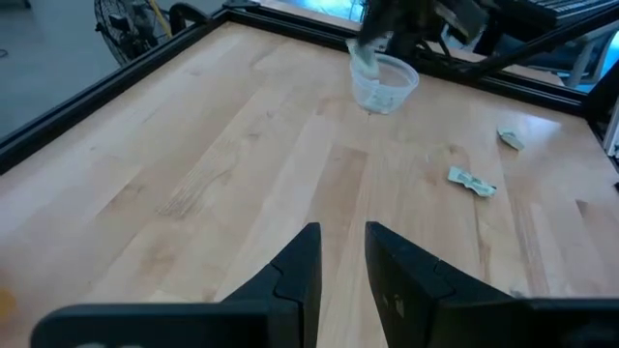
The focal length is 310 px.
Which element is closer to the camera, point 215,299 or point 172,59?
point 215,299

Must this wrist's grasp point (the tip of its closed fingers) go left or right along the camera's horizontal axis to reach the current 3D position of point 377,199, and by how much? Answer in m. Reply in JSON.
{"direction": "right", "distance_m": 0.064}

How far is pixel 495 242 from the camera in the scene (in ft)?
1.10

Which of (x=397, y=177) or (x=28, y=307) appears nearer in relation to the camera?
(x=28, y=307)

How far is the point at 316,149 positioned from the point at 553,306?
369 millimetres

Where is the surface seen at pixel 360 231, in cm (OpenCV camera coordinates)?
(4.9, 5.6, 32.1)

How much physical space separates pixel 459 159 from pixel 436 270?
1.305 ft

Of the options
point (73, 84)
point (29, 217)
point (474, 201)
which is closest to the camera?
point (29, 217)

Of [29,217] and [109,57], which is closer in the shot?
[29,217]

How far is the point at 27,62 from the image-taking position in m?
1.92

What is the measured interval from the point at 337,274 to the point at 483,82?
1.593 ft

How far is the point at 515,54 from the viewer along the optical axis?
1.740ft

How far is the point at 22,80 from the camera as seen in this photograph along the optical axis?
5.858 feet

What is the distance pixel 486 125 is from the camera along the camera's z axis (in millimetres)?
493

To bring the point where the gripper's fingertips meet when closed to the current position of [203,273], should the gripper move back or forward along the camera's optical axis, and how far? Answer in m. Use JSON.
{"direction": "forward", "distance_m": 0.159}

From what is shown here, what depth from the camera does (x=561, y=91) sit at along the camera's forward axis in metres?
0.58

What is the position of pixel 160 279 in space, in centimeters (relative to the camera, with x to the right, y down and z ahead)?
(-12.6, 8.5, 25.9)

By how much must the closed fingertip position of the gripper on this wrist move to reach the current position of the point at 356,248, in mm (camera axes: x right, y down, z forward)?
(33, 51, 197)

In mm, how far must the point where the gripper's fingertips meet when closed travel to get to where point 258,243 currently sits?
201

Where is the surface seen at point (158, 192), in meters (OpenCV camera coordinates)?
(-0.157, 0.016, 0.319)

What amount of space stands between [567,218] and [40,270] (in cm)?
54.3

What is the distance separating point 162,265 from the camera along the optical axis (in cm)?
26.8

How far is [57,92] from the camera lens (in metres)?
1.75

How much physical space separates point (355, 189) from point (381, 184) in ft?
0.12

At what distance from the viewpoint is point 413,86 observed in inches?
17.56

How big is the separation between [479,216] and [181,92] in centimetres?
42.2

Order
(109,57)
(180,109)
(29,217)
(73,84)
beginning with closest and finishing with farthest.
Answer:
1. (29,217)
2. (180,109)
3. (73,84)
4. (109,57)
